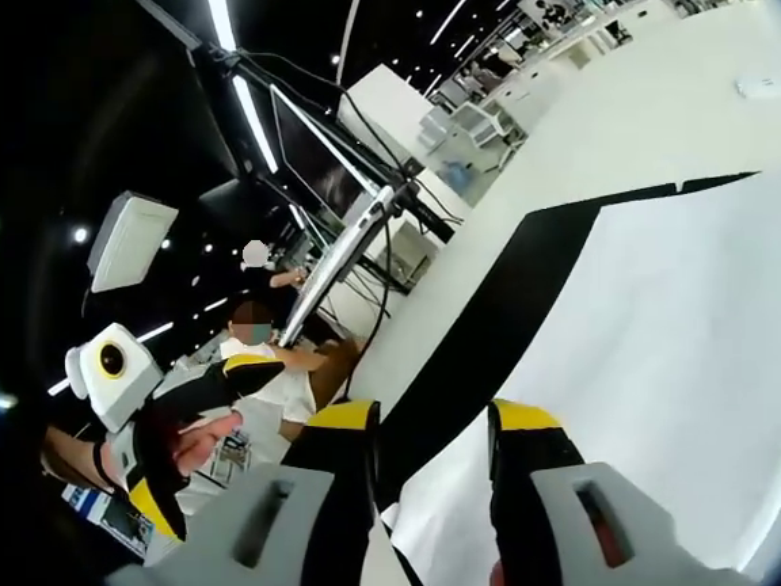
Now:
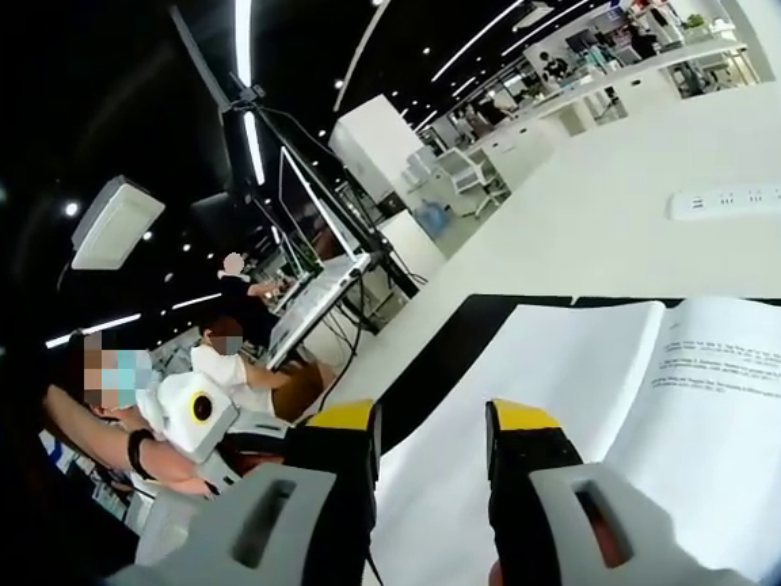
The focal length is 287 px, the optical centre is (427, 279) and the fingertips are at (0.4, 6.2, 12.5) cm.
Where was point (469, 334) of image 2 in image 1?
[543, 253]
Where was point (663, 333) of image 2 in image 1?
out of view
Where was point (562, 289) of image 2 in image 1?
[653, 180]
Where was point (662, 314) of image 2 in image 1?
out of view
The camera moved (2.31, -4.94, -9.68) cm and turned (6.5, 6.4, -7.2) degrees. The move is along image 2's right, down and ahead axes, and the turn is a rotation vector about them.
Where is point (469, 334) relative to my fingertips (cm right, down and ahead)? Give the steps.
Same point in image 1: (543, 253)
Lens distortion: too large to triangulate
Depth by eye ≈ 34.5 cm
Right of the camera ≈ 5.2 cm
Down from the camera ≈ 6.7 cm
From the fingertips = (right, down, depth) − fingertips = (5.2, 6.7, 34.5) − (0.4, 6.2, 12.5) = (4.8, 0.5, 22.0) cm
Between the fingers? no
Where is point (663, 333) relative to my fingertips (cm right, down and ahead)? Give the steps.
Same point in image 1: out of view, so can't triangulate
Depth by eye ≈ 15.0 cm
Right of the camera ≈ 16.7 cm
Down from the camera ≈ 3.8 cm
From the fingertips = (right, down, depth) − fingertips = (16.7, 3.8, 15.0) − (0.4, 6.2, 12.5) = (16.3, -2.4, 2.5) cm
Between the fingers? no
